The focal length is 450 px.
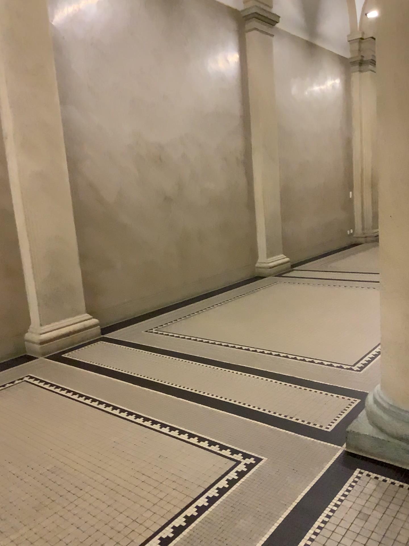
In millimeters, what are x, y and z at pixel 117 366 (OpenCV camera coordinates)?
(-763, 881, 4004)

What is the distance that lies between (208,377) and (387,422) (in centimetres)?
155

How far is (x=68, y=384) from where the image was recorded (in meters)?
3.70

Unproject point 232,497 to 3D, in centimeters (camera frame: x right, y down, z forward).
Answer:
(14, 108, 214)

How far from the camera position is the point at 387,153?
7.27ft

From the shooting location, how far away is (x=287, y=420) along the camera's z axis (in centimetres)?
283

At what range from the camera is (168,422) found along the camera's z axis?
293 cm

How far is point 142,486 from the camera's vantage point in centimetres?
228

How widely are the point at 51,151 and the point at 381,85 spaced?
3318 millimetres

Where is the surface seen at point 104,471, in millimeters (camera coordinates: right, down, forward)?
(-534, 1098, 2439)

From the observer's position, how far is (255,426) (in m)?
2.79

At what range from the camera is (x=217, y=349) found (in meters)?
4.25

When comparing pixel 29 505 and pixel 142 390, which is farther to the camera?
pixel 142 390

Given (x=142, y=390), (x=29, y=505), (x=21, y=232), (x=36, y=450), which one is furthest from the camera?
(x=21, y=232)

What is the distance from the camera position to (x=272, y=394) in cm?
322

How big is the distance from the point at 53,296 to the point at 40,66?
226cm

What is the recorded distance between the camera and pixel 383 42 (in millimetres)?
2166

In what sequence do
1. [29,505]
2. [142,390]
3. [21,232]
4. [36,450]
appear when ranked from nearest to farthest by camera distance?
[29,505]
[36,450]
[142,390]
[21,232]

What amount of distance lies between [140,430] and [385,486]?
1435 millimetres

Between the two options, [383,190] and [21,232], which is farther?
[21,232]

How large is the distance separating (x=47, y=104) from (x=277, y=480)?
3.93m

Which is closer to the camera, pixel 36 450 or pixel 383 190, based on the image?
pixel 383 190

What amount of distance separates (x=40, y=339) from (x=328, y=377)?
2.74 meters
